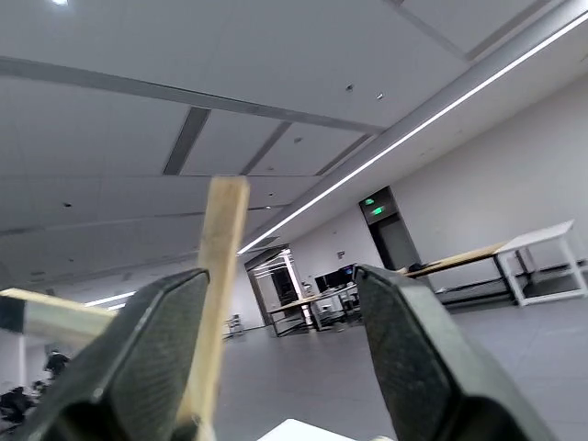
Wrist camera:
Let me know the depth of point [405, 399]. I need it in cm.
Around 6.4 centimetres.
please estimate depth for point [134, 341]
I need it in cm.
5.5 centimetres from the camera.
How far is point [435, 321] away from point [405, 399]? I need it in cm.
The distance is about 2.0 centimetres.
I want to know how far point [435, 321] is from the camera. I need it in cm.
Point [435, 321] sits about 6.3 centimetres away.
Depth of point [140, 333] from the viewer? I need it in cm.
That's 5.7 centimetres.
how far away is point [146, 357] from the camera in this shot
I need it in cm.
The depth is 5.8 centimetres.
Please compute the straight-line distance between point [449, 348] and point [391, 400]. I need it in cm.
Around 2.4 centimetres, point to point.
